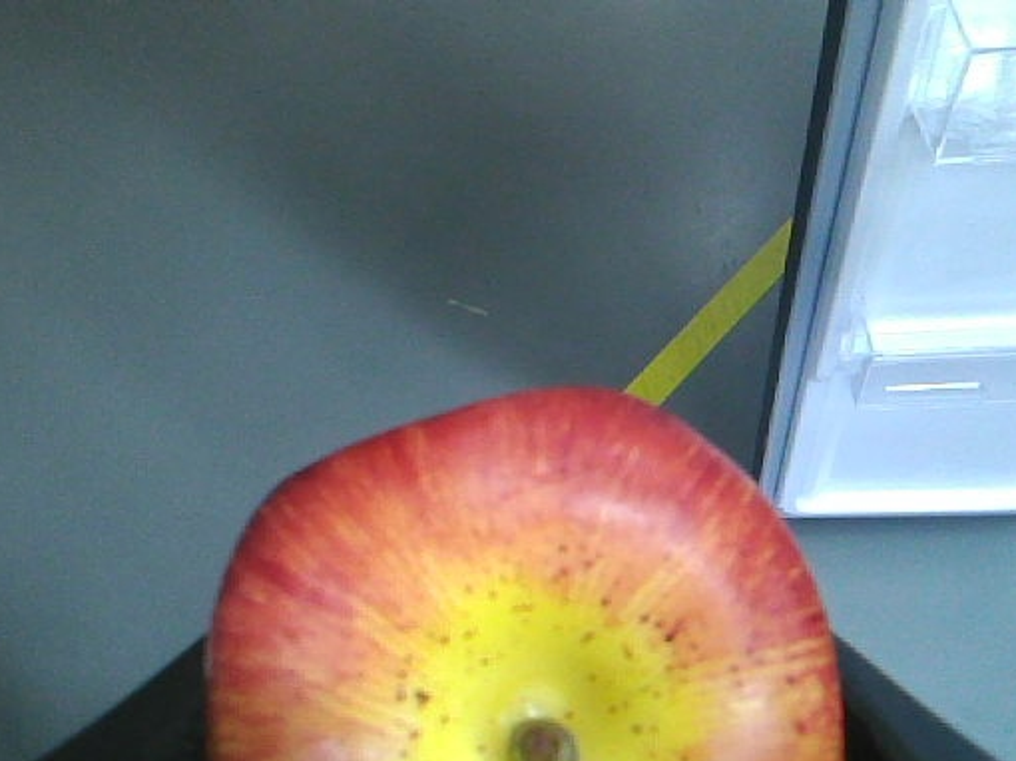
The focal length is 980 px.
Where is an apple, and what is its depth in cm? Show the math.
Location: (524, 698)
Opposite edges: (208, 671), (835, 671)
Apparent span = 835 − 208 = 627 px
Physical span ≈ 6.1 cm
Distance from the camera = focal length × physical span / apparent span = 980 × 6.1 / 627 = 9.5 cm
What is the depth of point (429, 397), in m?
1.41
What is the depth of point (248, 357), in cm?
148.6
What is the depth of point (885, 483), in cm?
109.8
